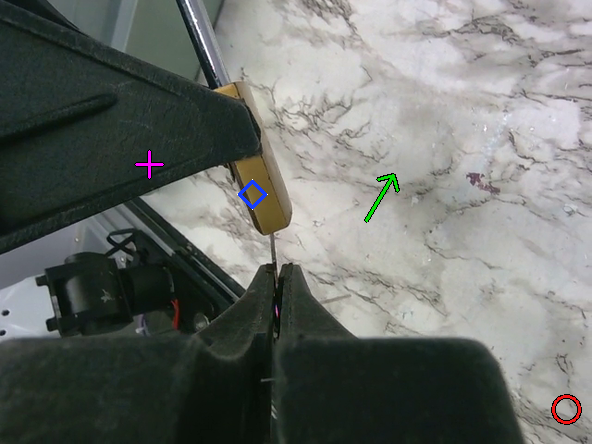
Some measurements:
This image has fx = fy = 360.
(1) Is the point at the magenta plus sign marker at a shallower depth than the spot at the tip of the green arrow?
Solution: yes
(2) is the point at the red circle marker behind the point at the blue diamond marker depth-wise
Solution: yes
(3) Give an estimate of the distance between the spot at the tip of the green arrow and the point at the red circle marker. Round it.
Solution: roughly 20 cm
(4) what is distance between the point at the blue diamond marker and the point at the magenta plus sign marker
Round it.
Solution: roughly 3 cm
